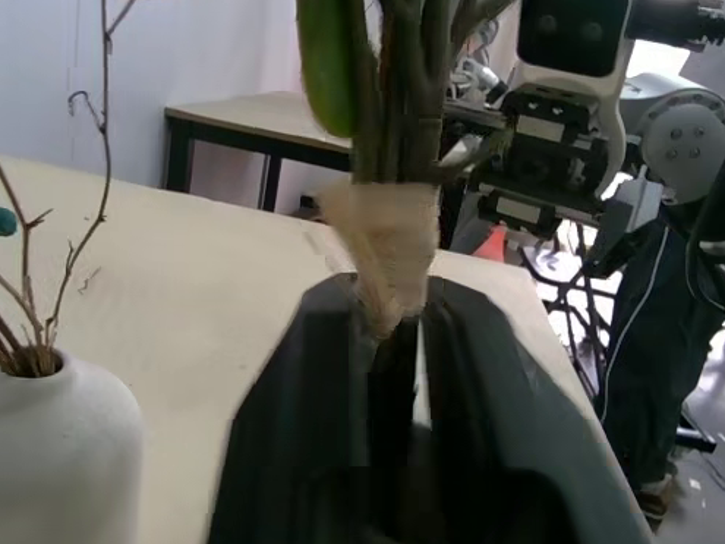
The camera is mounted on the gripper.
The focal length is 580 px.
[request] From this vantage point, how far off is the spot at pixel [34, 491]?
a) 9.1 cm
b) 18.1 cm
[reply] b) 18.1 cm
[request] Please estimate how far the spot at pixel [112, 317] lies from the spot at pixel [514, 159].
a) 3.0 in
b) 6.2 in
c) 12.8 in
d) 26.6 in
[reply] c) 12.8 in
